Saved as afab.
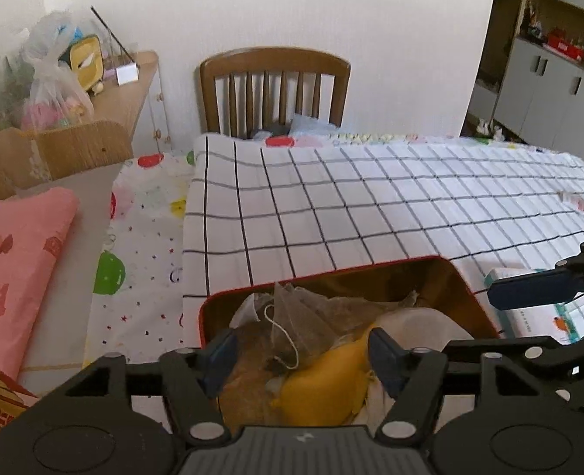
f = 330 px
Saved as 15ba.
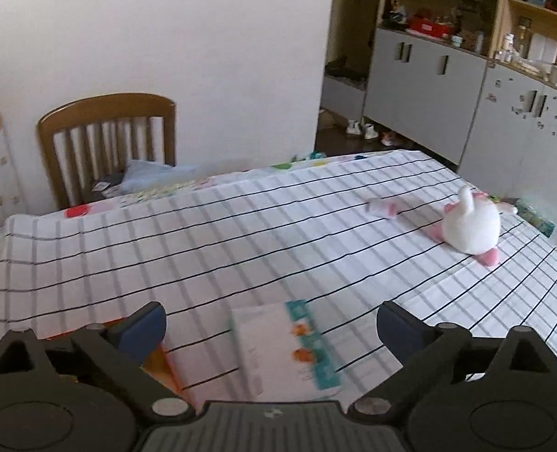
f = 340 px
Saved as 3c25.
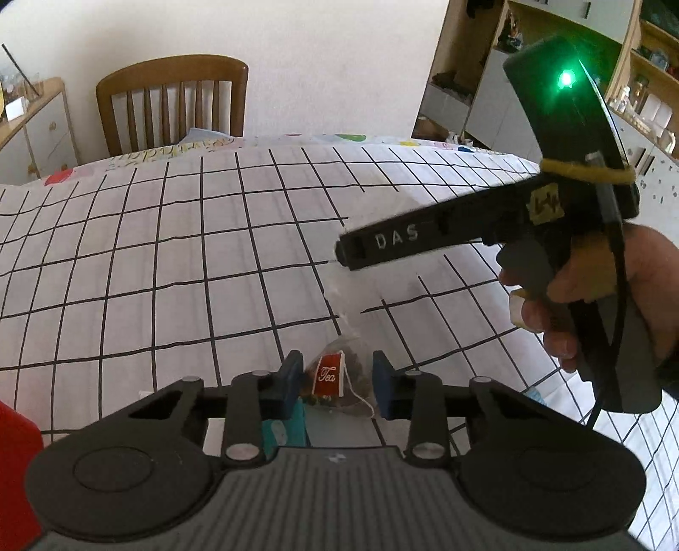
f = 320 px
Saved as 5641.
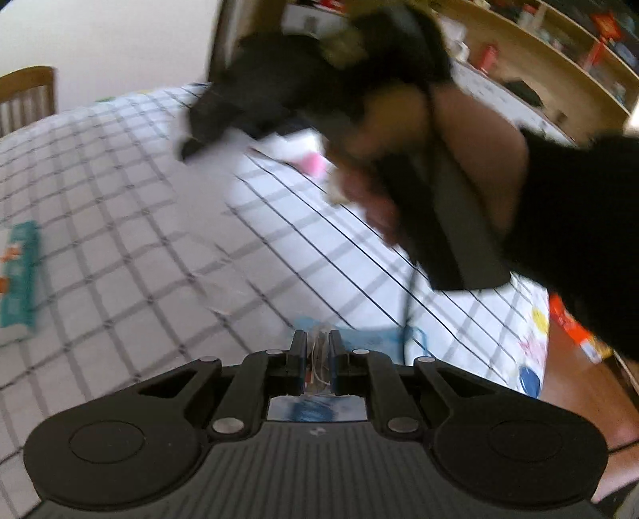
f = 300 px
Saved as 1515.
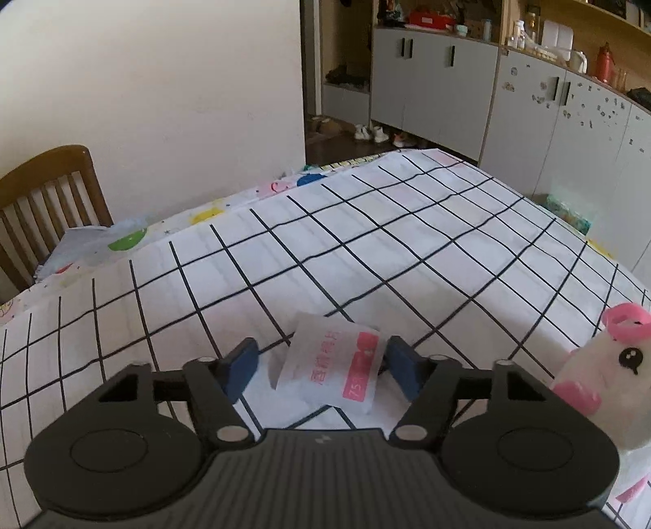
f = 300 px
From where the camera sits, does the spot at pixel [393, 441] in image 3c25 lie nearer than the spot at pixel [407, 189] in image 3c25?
Yes.
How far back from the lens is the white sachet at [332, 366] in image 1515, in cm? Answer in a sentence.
The camera depth at the white sachet at [332, 366] in image 1515 is 15.3 centimeters.
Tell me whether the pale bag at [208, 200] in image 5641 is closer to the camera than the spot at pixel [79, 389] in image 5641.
No.
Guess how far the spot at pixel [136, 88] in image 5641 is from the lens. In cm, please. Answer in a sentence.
The z-distance from the camera to the spot at pixel [136, 88] in image 5641 is 90.2 centimeters.
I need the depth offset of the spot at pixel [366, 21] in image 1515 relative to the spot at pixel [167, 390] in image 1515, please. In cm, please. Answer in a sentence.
Relative to the spot at pixel [167, 390] in image 1515, the spot at pixel [366, 21] in image 1515 is further back by 182.8 centimeters.
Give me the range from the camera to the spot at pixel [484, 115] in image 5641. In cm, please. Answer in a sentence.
The estimated depth of the spot at pixel [484, 115] in image 5641 from the camera is 10.4 centimeters.
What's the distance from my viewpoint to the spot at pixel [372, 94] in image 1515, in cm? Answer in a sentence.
The spot at pixel [372, 94] in image 1515 has a depth from the camera of 207.9 centimeters.
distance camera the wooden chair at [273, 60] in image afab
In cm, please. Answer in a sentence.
The wooden chair at [273, 60] in image afab appears at a camera distance of 88.1 centimeters.
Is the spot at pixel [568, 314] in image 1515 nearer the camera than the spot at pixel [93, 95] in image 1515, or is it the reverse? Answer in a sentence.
The nearer to the camera, of the spot at pixel [568, 314] in image 1515 and the spot at pixel [93, 95] in image 1515, is the spot at pixel [568, 314] in image 1515.
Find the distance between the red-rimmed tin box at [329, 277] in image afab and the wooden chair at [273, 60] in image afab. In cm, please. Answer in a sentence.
The actual distance between the red-rimmed tin box at [329, 277] in image afab and the wooden chair at [273, 60] in image afab is close to 87.3 centimeters.
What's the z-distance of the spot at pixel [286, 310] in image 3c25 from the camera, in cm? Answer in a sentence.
By my estimate, the spot at pixel [286, 310] in image 3c25 is 19.9 centimeters from the camera.
